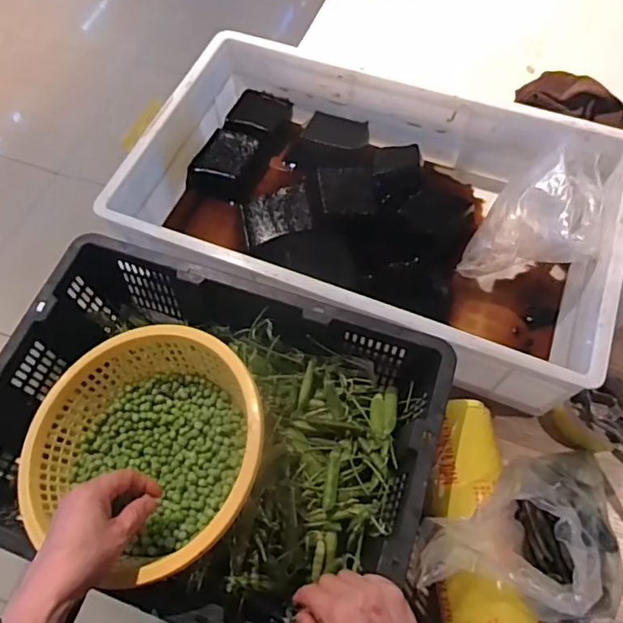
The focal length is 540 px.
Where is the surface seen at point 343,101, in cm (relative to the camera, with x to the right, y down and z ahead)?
(4.9, -33.3, 84.6)

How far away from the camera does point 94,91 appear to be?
1.868 metres

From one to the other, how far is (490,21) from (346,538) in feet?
2.910

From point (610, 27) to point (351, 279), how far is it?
66.6cm

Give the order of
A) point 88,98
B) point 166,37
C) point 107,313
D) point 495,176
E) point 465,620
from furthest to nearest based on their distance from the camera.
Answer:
point 166,37
point 88,98
point 495,176
point 107,313
point 465,620

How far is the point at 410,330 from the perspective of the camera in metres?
0.605

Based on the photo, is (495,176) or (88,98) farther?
(88,98)

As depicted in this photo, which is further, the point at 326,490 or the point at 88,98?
the point at 88,98

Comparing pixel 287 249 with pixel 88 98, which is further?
pixel 88 98

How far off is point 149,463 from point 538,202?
1.845 feet

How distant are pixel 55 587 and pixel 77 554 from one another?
25mm

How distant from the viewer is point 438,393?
1.889 feet

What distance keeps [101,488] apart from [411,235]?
0.532 metres

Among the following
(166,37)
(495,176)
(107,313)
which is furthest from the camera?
(166,37)

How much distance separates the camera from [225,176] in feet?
2.722

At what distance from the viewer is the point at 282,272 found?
0.654 meters

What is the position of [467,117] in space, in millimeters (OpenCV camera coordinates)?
(226, -283, 786)

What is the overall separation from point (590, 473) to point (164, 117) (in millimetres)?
719

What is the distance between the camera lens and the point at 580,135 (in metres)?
0.749

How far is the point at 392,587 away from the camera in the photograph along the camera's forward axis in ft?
1.568

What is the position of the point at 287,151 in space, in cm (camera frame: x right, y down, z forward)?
(-4.2, -27.6, 92.0)

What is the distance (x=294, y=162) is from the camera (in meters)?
0.925

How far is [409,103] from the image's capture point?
80.3cm
